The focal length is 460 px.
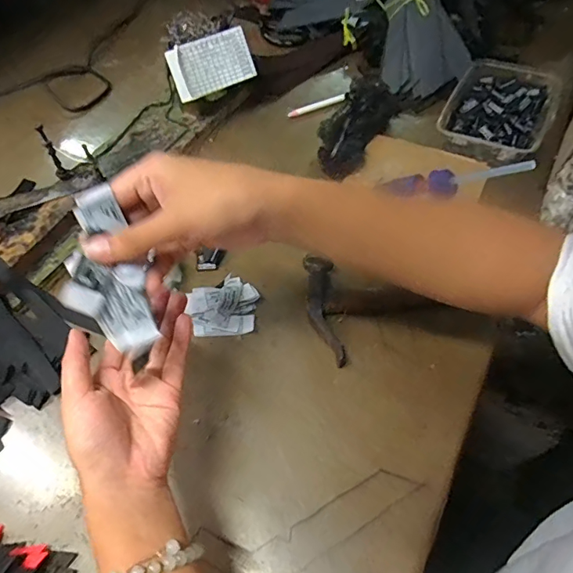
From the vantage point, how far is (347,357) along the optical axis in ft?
1.47

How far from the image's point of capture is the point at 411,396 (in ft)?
1.40

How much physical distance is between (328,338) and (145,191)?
0.784 ft

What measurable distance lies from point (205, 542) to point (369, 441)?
16.1cm

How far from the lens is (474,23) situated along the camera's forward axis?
714 millimetres

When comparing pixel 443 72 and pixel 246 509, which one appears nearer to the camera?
pixel 246 509

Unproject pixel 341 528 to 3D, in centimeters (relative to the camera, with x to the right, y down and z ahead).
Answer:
(4.4, 19.4, 36.1)

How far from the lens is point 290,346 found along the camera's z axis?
459 millimetres

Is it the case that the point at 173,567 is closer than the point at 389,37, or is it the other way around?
the point at 173,567

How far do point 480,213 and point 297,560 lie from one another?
0.29m

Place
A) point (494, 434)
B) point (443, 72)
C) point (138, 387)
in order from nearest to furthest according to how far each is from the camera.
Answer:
point (138, 387), point (443, 72), point (494, 434)

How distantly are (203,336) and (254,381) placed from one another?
0.07m

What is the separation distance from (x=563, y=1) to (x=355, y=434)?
78.9cm

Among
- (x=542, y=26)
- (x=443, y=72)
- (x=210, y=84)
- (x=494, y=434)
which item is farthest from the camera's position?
(x=494, y=434)

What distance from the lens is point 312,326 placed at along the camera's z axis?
46.5 centimetres

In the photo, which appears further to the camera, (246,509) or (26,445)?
(26,445)

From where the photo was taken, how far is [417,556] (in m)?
0.35

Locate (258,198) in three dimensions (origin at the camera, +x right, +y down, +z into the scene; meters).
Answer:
(-0.017, -0.051, 0.269)

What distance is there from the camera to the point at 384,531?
35.7cm

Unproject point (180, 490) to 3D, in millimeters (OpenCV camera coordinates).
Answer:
(-91, 175, 382)

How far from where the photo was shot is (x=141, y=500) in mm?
269

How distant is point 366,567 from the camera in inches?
13.62

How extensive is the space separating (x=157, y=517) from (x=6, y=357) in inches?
10.45
